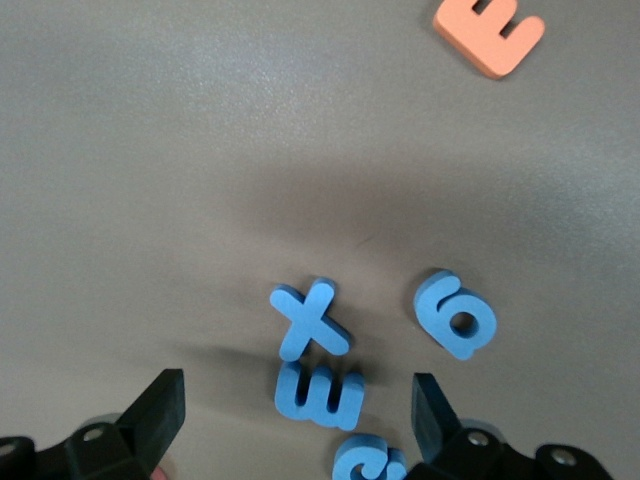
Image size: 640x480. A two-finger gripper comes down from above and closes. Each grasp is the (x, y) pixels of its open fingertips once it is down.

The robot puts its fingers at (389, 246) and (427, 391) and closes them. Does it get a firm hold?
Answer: No

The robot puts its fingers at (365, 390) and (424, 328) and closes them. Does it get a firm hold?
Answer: No

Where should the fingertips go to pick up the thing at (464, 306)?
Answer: [[409, 348], [499, 271]]

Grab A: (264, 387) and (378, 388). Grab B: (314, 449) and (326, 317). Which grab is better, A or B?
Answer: A

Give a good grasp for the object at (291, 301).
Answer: [[227, 359], [402, 344]]

